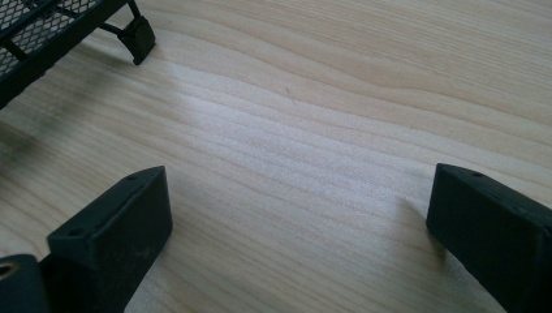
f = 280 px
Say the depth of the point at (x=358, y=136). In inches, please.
5 inches.

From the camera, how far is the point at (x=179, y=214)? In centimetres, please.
10 centimetres.

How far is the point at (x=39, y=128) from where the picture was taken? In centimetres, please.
12 centimetres.

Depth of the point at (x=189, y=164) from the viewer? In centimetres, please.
11 centimetres.

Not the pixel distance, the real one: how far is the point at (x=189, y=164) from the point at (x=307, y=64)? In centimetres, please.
7 centimetres.

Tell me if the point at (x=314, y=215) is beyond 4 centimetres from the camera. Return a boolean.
True

